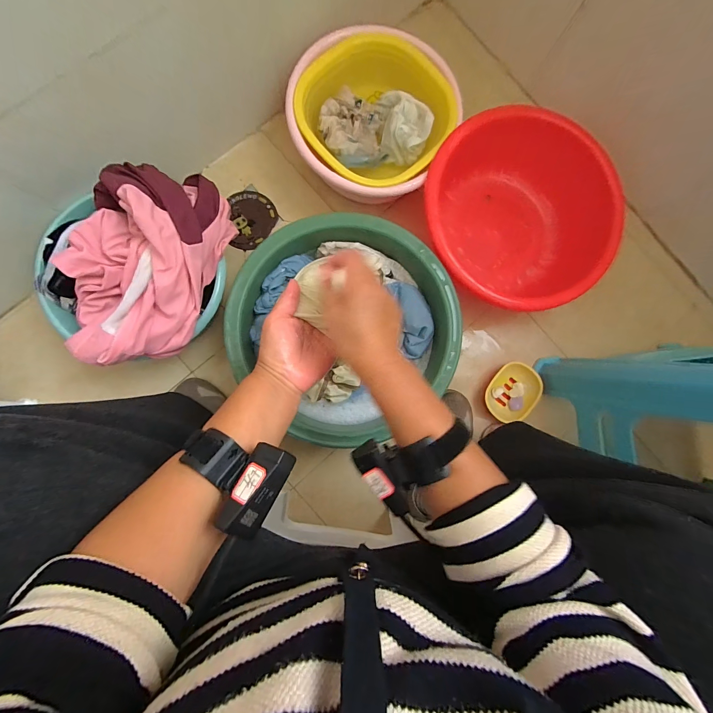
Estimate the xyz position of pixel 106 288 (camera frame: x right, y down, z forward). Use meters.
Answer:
(-0.345, -0.094, 0.441)

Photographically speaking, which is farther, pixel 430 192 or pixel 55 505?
pixel 430 192

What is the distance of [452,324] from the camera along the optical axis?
1.729 ft

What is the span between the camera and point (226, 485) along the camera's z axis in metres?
0.26

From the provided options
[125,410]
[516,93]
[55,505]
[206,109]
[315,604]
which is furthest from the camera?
[516,93]

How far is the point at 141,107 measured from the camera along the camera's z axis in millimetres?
547

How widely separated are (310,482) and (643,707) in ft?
1.77

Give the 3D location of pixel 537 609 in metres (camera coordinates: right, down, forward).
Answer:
(0.120, 0.169, 0.213)

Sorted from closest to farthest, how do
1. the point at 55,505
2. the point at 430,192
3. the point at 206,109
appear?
the point at 55,505
the point at 430,192
the point at 206,109

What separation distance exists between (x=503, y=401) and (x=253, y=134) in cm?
77.9

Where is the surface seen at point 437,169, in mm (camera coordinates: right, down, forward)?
(141, -327, 560)

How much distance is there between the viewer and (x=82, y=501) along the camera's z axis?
23.9cm

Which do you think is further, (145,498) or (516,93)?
(516,93)

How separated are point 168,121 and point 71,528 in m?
0.67

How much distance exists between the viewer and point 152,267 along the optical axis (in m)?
0.44

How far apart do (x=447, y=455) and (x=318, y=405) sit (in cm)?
33.0

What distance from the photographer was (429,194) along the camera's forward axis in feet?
1.80

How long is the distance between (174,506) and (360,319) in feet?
0.68

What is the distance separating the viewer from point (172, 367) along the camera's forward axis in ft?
2.08

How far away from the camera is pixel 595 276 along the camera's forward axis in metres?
0.57

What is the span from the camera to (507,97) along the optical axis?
75.8cm

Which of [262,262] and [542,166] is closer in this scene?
[262,262]

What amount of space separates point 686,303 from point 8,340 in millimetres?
1446
